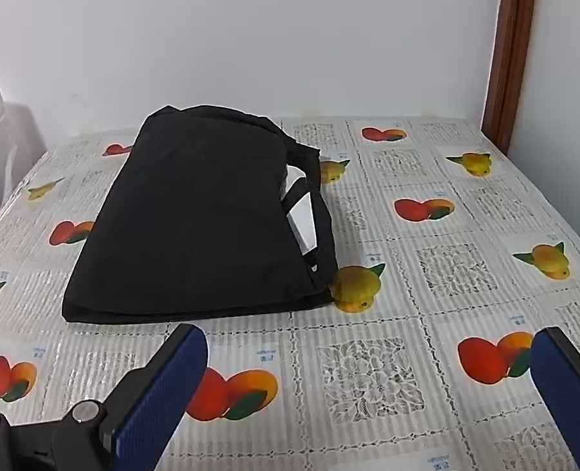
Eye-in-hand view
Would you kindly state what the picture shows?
The picture shows a black folded cloth item resting on a fruit-printed table covering, with the gripper's fingers visible at the lower edges.
Which of the spot at pixel (413, 48) or the spot at pixel (252, 223) is the shorter distance from the camera?
spot at pixel (252, 223)
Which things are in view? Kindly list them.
A black folded cloth item, a fruit-printed table covering, a pale wall, a brown vertical strip and parts of a gripper are in view.
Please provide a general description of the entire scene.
A black piece of fabric, apparently a folded garment with a white patch visible near its right side, lies on a table covered with a fruit-printed cloth. Behind the table is a plain, pale wall with a brown vertical strip towards the right. Parts of a gripper with dark blue pads appear at the lower left and right edges.
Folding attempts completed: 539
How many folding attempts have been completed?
539 folding attempts.
